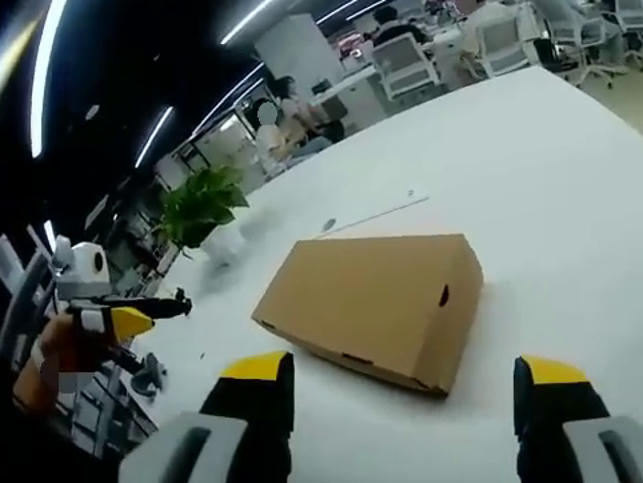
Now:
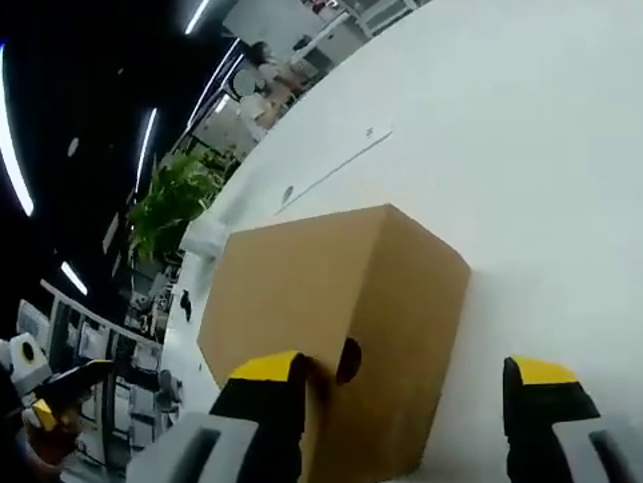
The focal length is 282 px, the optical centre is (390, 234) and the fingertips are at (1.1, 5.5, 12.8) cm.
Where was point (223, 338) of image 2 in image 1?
[289, 317]
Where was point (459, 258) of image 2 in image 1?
[483, 272]
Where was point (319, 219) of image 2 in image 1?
[395, 239]
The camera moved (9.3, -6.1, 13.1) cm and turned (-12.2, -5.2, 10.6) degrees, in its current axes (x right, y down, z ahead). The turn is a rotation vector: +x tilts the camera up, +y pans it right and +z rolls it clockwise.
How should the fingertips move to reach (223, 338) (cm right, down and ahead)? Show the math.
Same point in image 1: (289, 317)
Lens distortion: too large to triangulate
Estimated depth ≈ 20.8 cm
Right of the camera ≈ -15.0 cm
Down from the camera ≈ 9.4 cm
Offset = (right, down, depth) - fingertips = (-15.0, 9.4, 20.8) - (1.1, 5.5, 12.8) = (-16.1, 3.9, 8.0) cm
Between the fingers? no
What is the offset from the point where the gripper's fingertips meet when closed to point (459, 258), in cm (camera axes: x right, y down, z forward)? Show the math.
Same point in image 1: (483, 272)
Lens distortion: small
Without the rotation = (483, 272) rotated by (12.2, 5.2, -10.6) degrees = (512, 191)
Shift in y = 191 - 258 = -67 px
Pixels from centre = 191 - 234 = -43 px
Depth = (focal length · move down - pixels from centre · move ahead) / shift = (282 · (-6.1) - (-43) · 13.1) / (-67) = (-1720.2 - (-563.3)) / (-67) = -1156.9 / (-67) = 17.3 cm
Right of the camera ≈ 4.4 cm
Down from the camera ≈ 1.5 cm
Offset = (right, down, depth) - fingertips = (4.4, 1.5, 17.3) - (1.1, 5.5, 12.8) = (3.3, -4.0, 4.5) cm
Between the fingers? no
